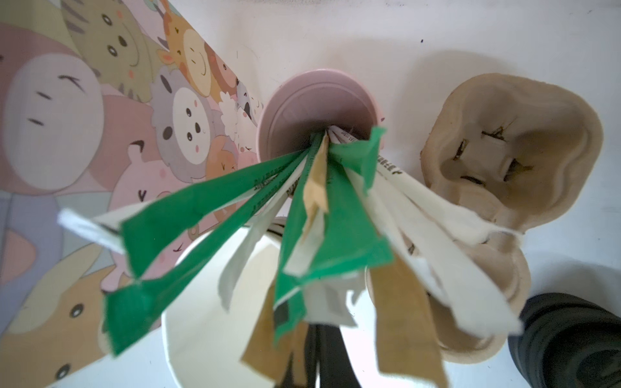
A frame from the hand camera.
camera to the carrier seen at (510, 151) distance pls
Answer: 20 cm
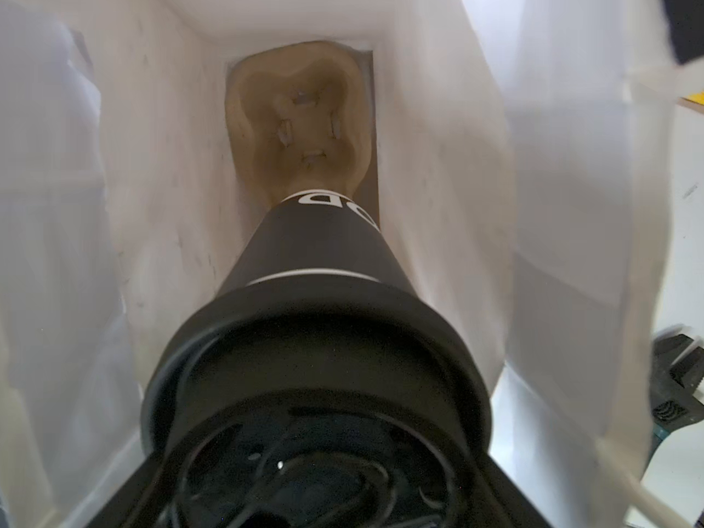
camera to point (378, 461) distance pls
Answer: 7 cm
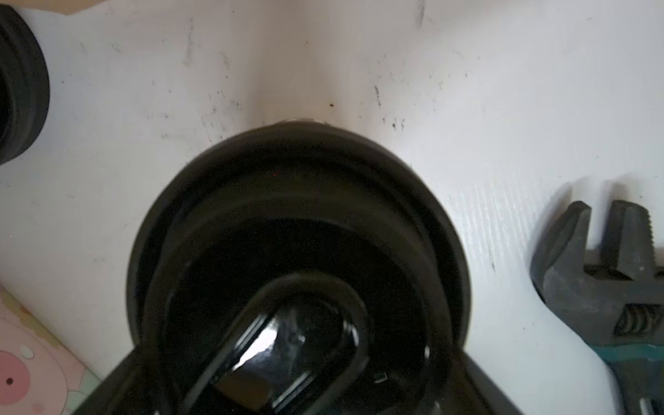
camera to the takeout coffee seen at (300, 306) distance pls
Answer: 9 cm
